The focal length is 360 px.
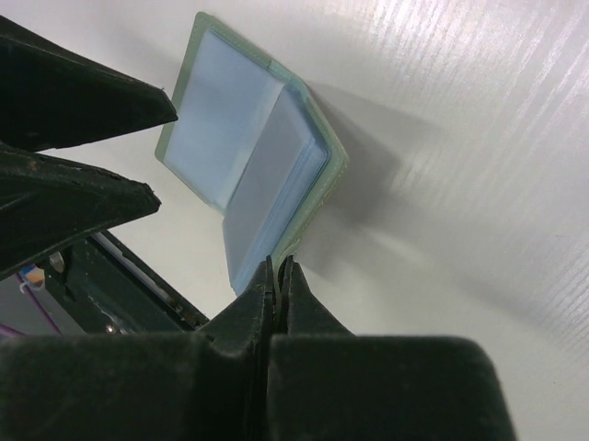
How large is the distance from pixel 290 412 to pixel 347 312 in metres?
0.192

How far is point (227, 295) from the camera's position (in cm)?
26.8

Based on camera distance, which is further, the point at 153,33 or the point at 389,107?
the point at 153,33

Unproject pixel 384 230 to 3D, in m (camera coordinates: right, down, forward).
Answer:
(0.045, 0.004, 0.188)

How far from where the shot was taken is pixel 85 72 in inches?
5.40

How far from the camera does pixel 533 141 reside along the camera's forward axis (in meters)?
0.144

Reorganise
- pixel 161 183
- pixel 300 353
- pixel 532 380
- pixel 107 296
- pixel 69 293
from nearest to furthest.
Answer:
pixel 300 353
pixel 532 380
pixel 161 183
pixel 107 296
pixel 69 293

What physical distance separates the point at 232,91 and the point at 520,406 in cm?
22.6

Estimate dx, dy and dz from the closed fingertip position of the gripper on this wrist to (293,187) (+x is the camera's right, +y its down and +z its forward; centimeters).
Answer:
(0.4, -3.4, 0.1)

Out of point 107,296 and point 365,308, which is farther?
point 107,296

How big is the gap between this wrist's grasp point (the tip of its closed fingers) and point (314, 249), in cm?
6.8

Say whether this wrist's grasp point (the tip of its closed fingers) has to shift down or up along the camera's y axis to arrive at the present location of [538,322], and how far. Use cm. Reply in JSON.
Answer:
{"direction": "down", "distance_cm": 2.5}

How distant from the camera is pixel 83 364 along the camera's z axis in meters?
0.032

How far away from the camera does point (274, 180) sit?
0.542 ft

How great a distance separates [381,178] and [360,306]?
76 millimetres

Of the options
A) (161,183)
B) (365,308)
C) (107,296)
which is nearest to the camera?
(365,308)

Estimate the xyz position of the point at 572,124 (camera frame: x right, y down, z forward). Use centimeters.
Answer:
(10.5, -3.7, 13.6)

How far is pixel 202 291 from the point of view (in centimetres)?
28.4

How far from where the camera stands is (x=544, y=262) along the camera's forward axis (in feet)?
0.501

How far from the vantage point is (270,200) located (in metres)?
0.163

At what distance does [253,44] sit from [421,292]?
16.2cm

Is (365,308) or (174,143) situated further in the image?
(174,143)

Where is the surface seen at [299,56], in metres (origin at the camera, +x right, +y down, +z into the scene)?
(0.001, -0.087, 0.187)

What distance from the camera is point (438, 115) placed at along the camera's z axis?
6.29 inches

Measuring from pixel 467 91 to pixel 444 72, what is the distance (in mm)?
13

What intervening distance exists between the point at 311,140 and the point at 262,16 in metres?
0.095

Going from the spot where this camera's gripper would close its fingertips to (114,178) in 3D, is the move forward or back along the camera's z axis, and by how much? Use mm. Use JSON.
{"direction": "back", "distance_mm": 28}
